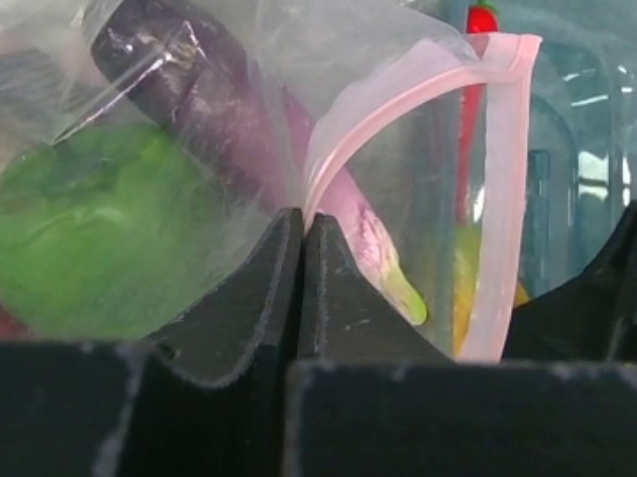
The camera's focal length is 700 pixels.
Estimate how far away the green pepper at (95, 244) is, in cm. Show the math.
Physical size ≈ 8.6 cm
Edges: (22, 322), (183, 151)
Apparent size = sqrt((183 - 22)^2 + (322 - 151)^2) = 235 px
Depth = focal length * physical size / apparent size = 700 * 8.6 / 235 = 25.6 cm
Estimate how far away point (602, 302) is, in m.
0.305
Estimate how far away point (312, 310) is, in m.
0.094
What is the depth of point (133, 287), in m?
0.256
